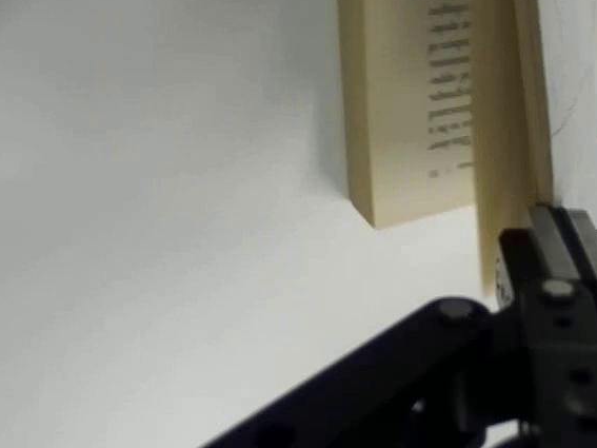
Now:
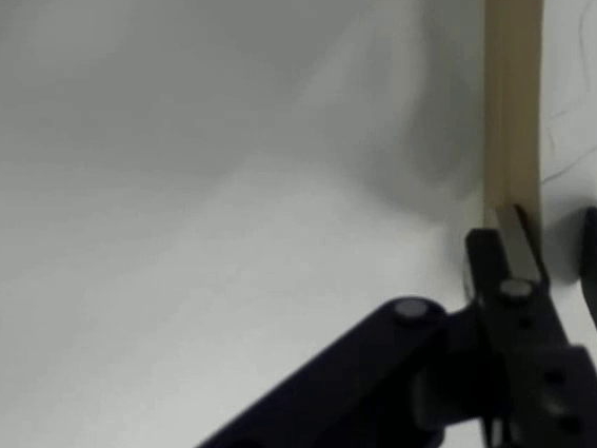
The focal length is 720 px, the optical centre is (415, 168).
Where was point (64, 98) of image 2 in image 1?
[83, 26]
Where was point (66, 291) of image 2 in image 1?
[85, 172]
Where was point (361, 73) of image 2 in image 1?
[295, 12]
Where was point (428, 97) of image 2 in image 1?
[346, 32]
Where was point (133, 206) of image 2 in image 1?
[132, 108]
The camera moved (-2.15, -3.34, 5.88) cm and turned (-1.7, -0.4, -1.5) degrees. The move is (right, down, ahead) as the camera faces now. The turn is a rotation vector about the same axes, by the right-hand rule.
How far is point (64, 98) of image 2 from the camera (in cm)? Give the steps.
Same point in image 1: (83, 26)
Lens distortion: small
Corrected for the turn = (83, 26) rotated by (1.7, 0.4, 1.5) degrees = (91, -4)
Disparity in y = -4 − 98 = -102 px
Pixels from centre = -4 − 168 = -172 px
Depth = (focal length × move down − pixels from centre × move ahead) / disparity = (720 × (-3.34) − (-172) × 5.88) / (-102) = (-2404.8 − (-1011.36)) / (-102) = -1393.44 / (-102) = 13.7 cm
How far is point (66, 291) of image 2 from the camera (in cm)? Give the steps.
Same point in image 1: (85, 172)
Lens distortion: small
Corrected for the turn = (85, 172) rotated by (1.7, 0.4, 1.5) degrees = (91, 142)
Disparity in y = 142 − 291 = -149 px
Pixels from centre = 142 − 168 = -26 px
Depth = (focal length × move down − pixels from centre × move ahead) / disparity = (720 × (-3.34) − (-26) × 5.88) / (-149) = (-2404.8 − (-152.88)) / (-149) = -2251.92 / (-149) = 15.1 cm
